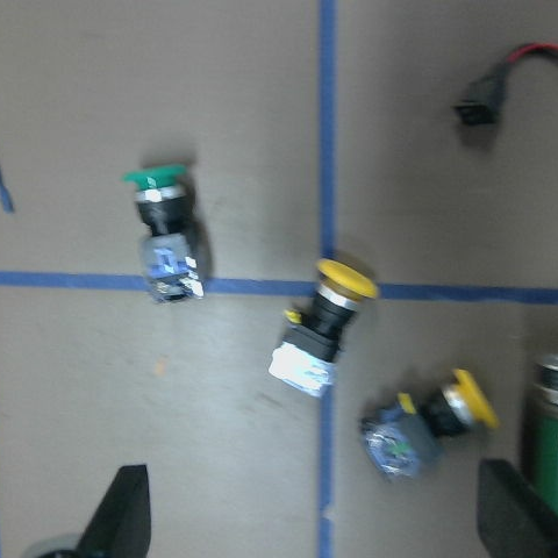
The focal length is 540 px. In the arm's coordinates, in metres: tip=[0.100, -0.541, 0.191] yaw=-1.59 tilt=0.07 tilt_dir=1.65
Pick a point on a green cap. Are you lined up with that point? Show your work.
Green cap: at (159, 177)
Spot straight below the gripper: (309, 343)
Error right in the picture ~ -0.084 m
Error up in the picture ~ 0.099 m
Picture right, in the arm's axes = (cos(yaw), sin(yaw)) = (cos(-1.59), sin(-1.59)) = (-0.019, -1.000)
Picture up, in the arm's axes = (-sin(yaw), cos(yaw)) = (1.000, -0.019)
Move = error right * picture right + error up * picture up = -0.084 * (-0.019, -1.000) + 0.099 * (1.000, -0.019) = (0.101, 0.082) m
New position = tip + move = (0.100, -0.541) + (0.101, 0.082) = (0.201, -0.459) m
Distance to move = sqrt(0.101**2 + 0.082**2) = 0.130 m
Lined up (within 0.02 m)? 0.130 >= 0.02, so no
